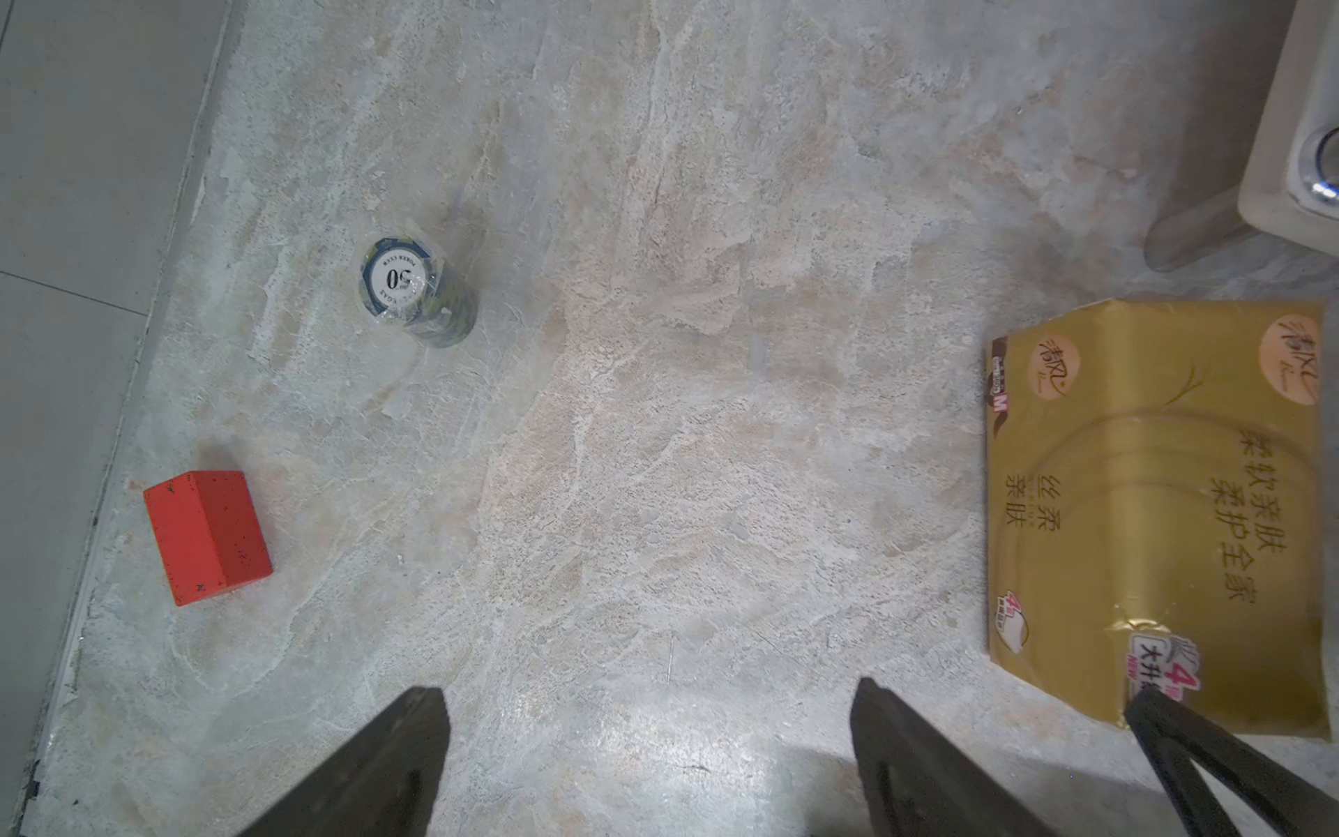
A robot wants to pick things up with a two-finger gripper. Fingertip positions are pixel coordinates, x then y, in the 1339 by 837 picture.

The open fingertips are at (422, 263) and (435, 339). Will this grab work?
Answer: No

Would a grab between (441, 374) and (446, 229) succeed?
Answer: Yes

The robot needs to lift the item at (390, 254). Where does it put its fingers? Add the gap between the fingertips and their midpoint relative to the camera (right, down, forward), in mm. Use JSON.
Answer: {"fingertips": [[398, 354], [467, 242]], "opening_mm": 65, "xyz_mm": [-113, -67, 241]}

